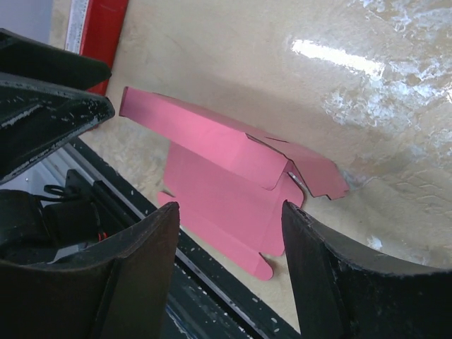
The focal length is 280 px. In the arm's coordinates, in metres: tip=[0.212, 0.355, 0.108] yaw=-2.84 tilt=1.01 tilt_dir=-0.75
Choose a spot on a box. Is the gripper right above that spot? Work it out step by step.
Box: at (219, 162)
Where the gripper would land: (302, 191)
Offset right in the picture ≈ -0.014 m
Offset up in the picture ≈ 0.023 m
Picture right, in the arm's axes = (cos(yaw), sin(yaw)) = (cos(-2.84), sin(-2.84)) = (-0.955, -0.297)
Picture up, in the arm's axes = (-sin(yaw), cos(yaw)) = (0.297, -0.955)
Move = offset right × picture right + offset up × picture up = -0.014 × (-0.955, -0.297) + 0.023 × (0.297, -0.955) = (0.020, -0.018) m
Goal = tip + move = (0.212, 0.355) + (0.020, -0.018) = (0.232, 0.337) m
Distance to move = √(0.020² + (-0.018)²) = 0.027 m
Lined up (within 0.02 m)? 0.027 ≥ 0.02, so no
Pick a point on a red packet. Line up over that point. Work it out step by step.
Red packet: at (99, 28)
Where the gripper would land: (302, 191)
Offset right in the picture ≈ -0.242 m
Offset up in the picture ≈ 0.182 m
Picture right, in the arm's axes = (cos(yaw), sin(yaw)) = (cos(-2.84), sin(-2.84)) = (-0.955, -0.297)
Picture up, in the arm's axes = (-sin(yaw), cos(yaw)) = (0.297, -0.955)
Move = offset right × picture right + offset up × picture up = -0.242 × (-0.955, -0.297) + 0.182 × (0.297, -0.955) = (0.285, -0.102) m
Goal = tip + move = (0.212, 0.355) + (0.285, -0.102) = (0.497, 0.253) m
Distance to move = √(0.285² + (-0.102)²) = 0.303 m
Already lined up (within 0.02 m)? 0.303 ≥ 0.02, so no
